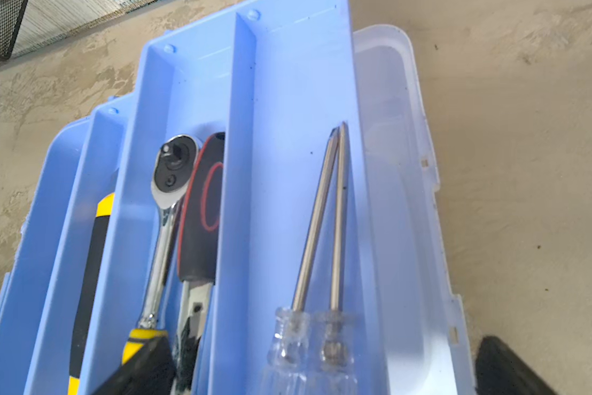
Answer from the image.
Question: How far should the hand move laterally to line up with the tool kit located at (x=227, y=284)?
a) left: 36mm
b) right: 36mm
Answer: a

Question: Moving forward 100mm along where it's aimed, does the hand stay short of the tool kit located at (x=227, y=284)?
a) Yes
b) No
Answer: b

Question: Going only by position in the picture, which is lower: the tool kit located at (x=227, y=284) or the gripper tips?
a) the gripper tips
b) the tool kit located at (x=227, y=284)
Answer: a

